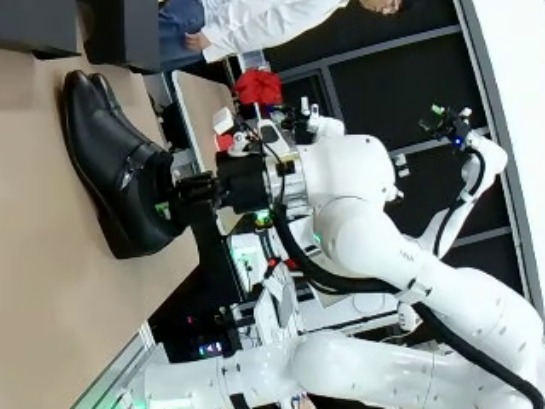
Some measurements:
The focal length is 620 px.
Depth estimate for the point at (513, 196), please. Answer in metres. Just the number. 4.03
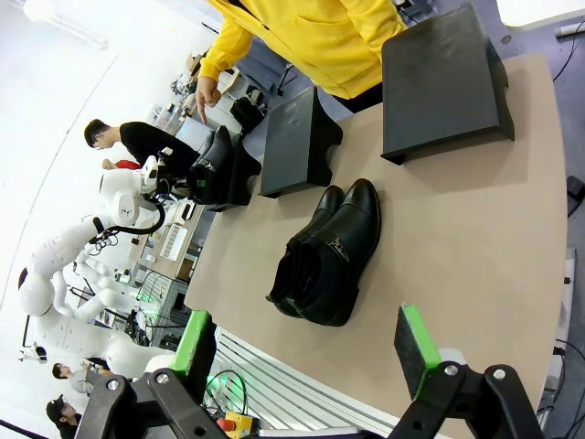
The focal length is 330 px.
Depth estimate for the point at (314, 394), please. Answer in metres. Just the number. 0.70
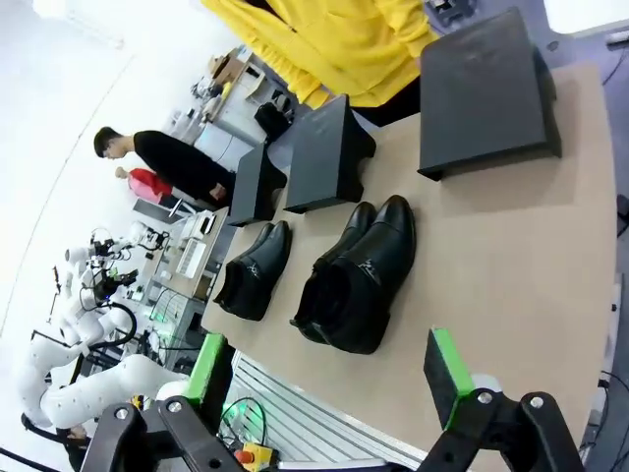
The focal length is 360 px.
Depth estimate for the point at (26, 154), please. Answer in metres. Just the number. 3.12
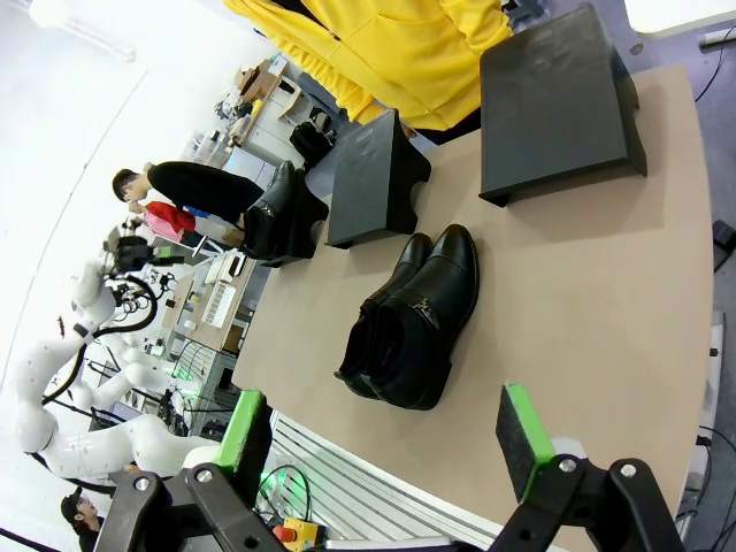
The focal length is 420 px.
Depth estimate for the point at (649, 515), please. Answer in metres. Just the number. 0.07
